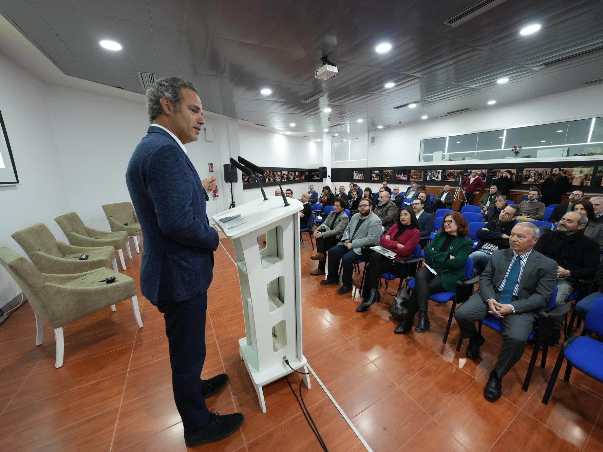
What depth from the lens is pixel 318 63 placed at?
12.4ft

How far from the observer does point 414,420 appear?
158cm

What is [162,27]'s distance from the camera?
2808 millimetres

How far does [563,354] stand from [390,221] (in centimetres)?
290

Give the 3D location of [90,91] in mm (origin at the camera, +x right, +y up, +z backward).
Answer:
(-4456, 2866, -5262)

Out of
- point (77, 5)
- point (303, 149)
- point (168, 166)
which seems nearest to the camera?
point (168, 166)

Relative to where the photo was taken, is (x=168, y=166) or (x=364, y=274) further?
(x=364, y=274)

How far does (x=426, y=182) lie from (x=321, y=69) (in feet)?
22.9

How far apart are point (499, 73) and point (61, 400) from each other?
7.39 metres

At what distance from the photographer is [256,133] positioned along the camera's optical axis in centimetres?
989

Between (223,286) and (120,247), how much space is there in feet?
6.97

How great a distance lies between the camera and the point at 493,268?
82.9 inches

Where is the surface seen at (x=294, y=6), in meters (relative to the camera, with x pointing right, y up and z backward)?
(-0.06, 2.28, -2.45)

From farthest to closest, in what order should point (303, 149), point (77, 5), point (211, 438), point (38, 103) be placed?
point (303, 149)
point (38, 103)
point (77, 5)
point (211, 438)

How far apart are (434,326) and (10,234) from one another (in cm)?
528

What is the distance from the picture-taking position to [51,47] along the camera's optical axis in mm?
3325

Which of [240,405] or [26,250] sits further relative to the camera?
[26,250]

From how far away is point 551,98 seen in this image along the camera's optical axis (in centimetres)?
576

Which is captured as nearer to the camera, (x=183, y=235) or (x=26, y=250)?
(x=183, y=235)

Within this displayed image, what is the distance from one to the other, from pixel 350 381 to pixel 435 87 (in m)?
5.81

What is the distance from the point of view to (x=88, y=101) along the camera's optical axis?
5257 mm

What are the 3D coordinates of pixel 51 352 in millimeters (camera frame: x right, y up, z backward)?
(-2416, -1230, -2423)

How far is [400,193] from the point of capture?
764cm
